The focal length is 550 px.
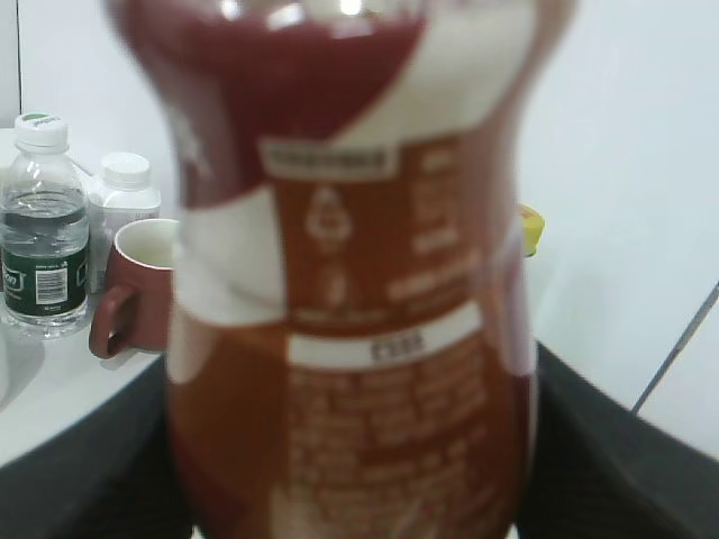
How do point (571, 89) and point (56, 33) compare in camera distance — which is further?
point (56, 33)

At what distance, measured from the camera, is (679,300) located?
1.589ft

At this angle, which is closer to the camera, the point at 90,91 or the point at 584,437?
the point at 584,437

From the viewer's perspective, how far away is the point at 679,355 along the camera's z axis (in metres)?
0.495

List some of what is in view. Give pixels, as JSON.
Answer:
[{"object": "coffee bottle", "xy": [347, 281]}]

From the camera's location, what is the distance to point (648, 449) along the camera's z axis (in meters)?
0.073

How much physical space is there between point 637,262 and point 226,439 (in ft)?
1.640

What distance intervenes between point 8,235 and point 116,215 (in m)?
0.093

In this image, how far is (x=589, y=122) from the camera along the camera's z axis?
18.59 inches

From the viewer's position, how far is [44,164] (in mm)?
470

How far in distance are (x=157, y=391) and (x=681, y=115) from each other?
46.8 cm

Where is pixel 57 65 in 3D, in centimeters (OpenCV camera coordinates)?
(-38.1, -23.0, 69.7)

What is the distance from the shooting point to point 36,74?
725 millimetres

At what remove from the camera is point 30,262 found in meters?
0.486

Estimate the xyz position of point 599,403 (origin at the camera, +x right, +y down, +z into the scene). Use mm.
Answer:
(37, 24, 86)

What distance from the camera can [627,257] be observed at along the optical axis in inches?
19.64

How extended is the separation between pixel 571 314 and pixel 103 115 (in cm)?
59.0

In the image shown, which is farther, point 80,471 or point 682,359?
point 682,359
